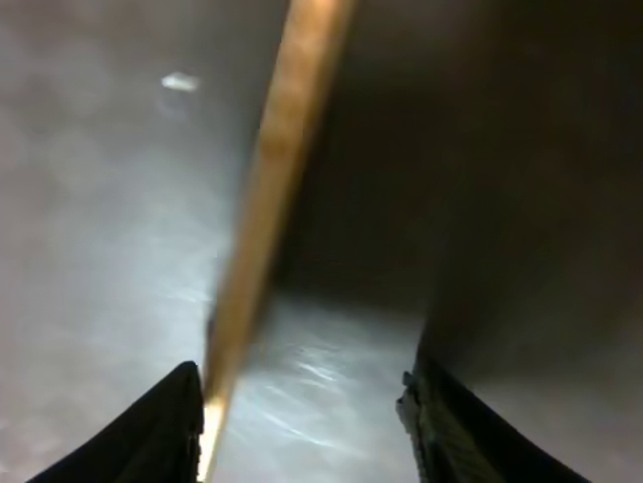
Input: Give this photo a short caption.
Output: Gripper reaching a thin tan stick
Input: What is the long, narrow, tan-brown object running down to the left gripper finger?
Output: A thin stick, like a chopstick
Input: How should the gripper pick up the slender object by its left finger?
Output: Line the fingers up on both sides of it and close gently so it doesn't snap or roll away.
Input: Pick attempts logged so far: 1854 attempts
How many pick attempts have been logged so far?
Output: 1854 attempts have been logged so far.
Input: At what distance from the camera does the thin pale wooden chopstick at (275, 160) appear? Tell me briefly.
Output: Somewhere near 9 cm.
